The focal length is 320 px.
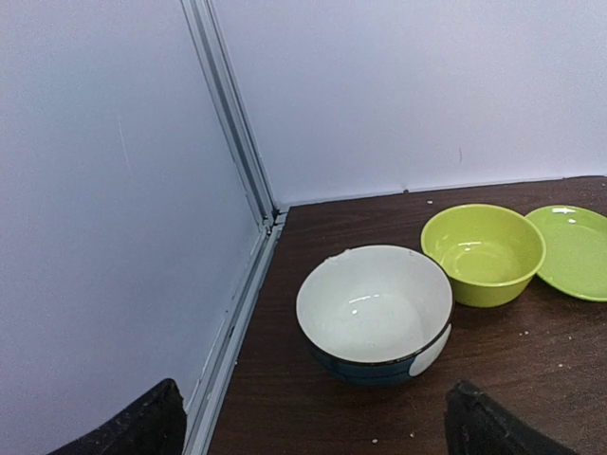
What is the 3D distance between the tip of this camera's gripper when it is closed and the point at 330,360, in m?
0.098

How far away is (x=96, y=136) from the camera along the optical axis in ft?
0.684

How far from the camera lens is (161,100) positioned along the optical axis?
0.296 m

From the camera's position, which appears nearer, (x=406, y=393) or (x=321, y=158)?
(x=406, y=393)

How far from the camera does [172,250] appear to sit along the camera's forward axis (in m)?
0.295

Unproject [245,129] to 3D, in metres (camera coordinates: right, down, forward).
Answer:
(-0.098, -0.159, 0.447)

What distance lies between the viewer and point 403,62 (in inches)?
14.43

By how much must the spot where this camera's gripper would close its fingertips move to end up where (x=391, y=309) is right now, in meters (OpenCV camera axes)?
(0.064, 0.006, 0.157)

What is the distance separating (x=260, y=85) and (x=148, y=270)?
0.302 m

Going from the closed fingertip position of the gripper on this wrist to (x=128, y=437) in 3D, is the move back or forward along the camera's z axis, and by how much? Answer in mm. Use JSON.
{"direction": "back", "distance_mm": 34}

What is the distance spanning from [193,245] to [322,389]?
7.97 inches

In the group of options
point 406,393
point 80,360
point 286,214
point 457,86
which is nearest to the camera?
point 80,360

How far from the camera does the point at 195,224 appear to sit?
344mm

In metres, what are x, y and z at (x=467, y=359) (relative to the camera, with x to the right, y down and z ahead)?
(0.123, 0.097, 0.219)

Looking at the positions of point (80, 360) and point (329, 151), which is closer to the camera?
point (80, 360)

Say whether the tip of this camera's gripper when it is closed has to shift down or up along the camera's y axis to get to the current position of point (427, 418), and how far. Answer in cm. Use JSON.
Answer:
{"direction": "down", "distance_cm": 7.5}

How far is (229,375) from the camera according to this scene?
259 millimetres

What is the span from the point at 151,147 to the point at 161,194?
0.160 ft

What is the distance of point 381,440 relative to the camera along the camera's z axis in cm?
18.6

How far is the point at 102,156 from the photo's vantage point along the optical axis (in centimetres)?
21.6

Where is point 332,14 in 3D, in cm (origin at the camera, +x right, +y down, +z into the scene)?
(2.7, -28.9, 34.5)

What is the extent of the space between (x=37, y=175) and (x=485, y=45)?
1.628 ft

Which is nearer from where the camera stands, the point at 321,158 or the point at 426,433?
the point at 426,433

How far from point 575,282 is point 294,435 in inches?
11.41

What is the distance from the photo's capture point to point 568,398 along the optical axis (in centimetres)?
16.1

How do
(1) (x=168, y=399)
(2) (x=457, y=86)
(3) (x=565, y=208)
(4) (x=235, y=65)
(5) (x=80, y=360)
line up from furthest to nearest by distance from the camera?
1. (4) (x=235, y=65)
2. (2) (x=457, y=86)
3. (3) (x=565, y=208)
4. (5) (x=80, y=360)
5. (1) (x=168, y=399)

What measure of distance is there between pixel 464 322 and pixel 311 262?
18.3cm
